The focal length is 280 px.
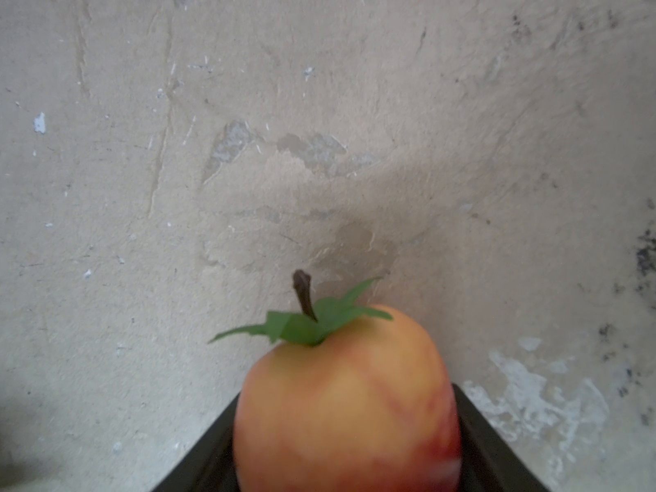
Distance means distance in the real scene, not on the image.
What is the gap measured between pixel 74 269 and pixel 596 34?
23.0 cm

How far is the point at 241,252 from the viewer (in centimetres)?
11.4

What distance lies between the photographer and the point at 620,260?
96 mm

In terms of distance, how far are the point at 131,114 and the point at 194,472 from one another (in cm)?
12.9

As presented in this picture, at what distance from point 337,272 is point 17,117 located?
0.156 m

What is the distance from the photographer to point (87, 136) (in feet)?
0.414

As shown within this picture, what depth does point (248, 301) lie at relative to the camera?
0.113 metres

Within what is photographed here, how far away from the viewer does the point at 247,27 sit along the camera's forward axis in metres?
0.120

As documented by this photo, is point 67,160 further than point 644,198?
Yes

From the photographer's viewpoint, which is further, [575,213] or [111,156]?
[111,156]

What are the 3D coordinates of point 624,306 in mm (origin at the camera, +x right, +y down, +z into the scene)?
(110, 21, 95)

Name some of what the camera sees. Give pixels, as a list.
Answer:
- red-yellow apple [346, 404]

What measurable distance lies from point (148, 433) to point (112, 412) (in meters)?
0.017

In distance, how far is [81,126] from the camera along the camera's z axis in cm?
12.7

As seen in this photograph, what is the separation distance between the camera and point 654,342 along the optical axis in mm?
93

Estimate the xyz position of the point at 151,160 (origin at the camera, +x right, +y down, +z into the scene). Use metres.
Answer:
(-0.074, -0.034, 0.122)

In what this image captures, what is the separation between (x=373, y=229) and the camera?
0.355 feet
